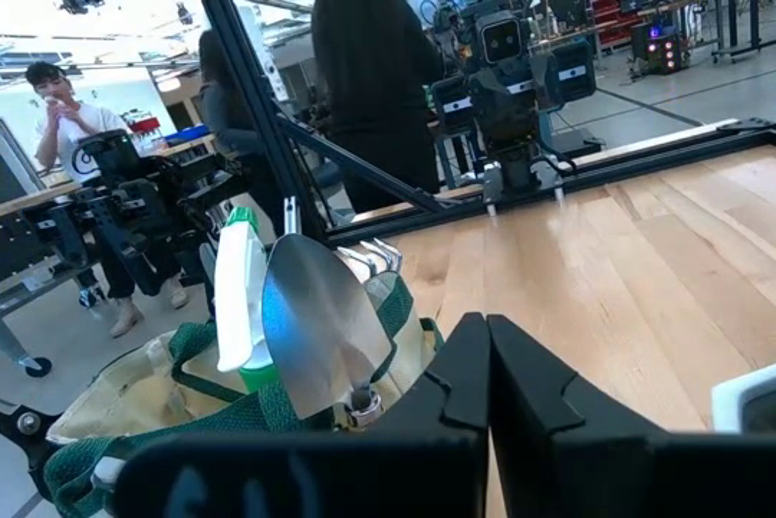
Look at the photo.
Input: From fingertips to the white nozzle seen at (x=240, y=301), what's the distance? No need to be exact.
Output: About 13 centimeters.
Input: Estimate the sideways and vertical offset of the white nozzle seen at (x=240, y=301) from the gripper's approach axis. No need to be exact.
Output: Left by 10 centimeters, then down by 3 centimeters.
